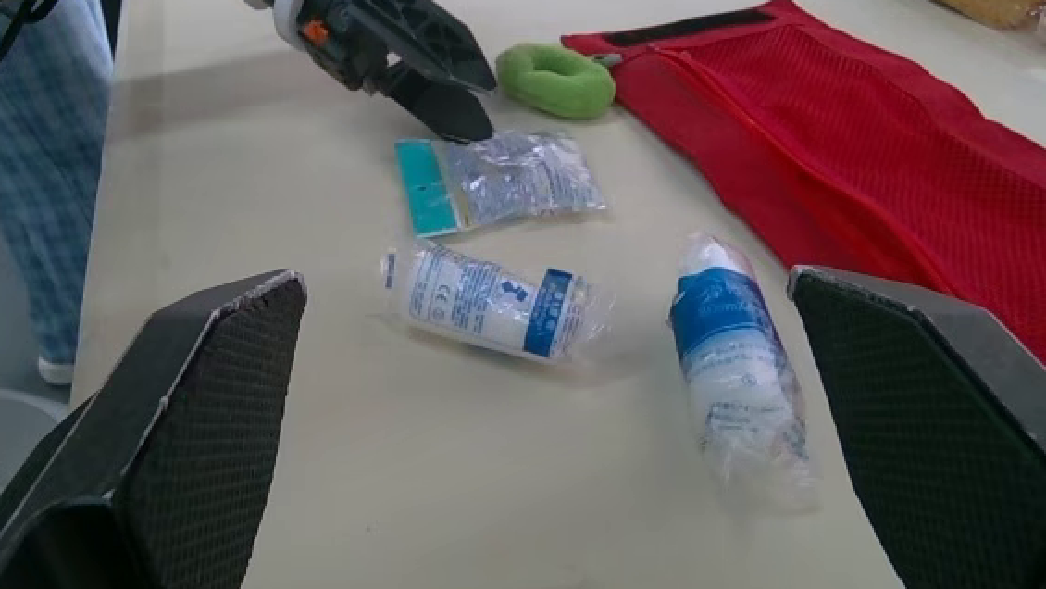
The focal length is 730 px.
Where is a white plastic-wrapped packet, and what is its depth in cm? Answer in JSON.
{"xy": [454, 295], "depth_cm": 27.0}
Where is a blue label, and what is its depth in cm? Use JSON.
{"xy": [552, 295], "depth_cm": 26.9}
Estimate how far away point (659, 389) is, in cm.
27.0
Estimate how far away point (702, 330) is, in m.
0.257
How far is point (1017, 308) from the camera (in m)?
0.289
